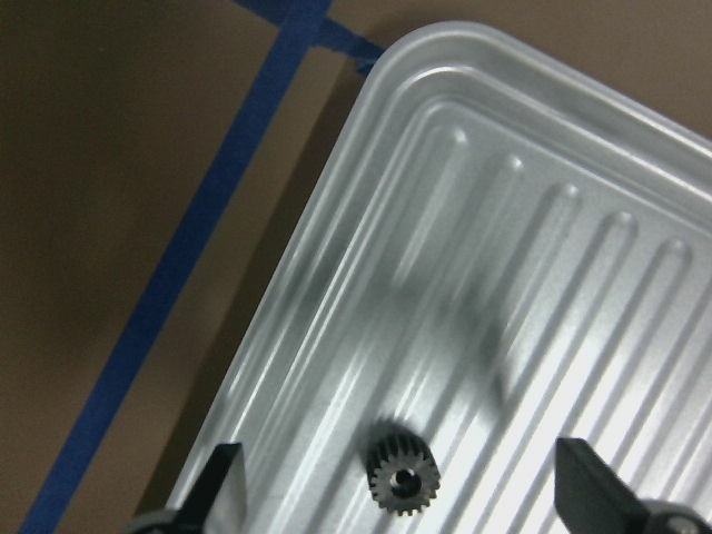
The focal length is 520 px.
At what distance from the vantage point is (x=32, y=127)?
0.154 m

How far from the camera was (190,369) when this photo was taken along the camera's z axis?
0.162 metres

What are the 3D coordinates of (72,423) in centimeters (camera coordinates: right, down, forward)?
(-9.0, 4.9, 16.2)

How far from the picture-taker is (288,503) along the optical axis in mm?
164

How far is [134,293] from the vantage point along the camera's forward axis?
0.522 ft

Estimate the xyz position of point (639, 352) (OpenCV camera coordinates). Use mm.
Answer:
(89, 27, 164)

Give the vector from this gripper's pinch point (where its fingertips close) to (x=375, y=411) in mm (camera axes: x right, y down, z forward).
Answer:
(-6, -12, 3)

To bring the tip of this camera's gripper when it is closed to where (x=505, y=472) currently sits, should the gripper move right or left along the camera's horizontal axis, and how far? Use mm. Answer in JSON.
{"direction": "right", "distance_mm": 35}

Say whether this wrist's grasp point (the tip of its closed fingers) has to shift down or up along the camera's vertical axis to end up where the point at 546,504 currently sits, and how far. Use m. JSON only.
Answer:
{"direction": "down", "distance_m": 0.019}

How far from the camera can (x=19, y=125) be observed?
15.4cm

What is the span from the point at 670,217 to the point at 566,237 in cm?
3.3

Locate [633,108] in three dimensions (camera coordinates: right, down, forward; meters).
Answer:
(0.079, -0.046, 0.149)

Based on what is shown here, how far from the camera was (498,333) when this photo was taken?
162mm

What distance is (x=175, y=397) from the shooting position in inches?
6.38

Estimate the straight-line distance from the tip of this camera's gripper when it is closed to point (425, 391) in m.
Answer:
0.021

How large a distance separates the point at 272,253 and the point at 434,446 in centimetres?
8.0

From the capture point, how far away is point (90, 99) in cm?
15.4

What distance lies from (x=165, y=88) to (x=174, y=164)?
0.022 meters

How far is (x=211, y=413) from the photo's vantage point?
0.157 metres

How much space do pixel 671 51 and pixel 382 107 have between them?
0.301ft

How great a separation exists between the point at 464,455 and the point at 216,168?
11.9 centimetres

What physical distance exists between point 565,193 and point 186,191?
11.6cm
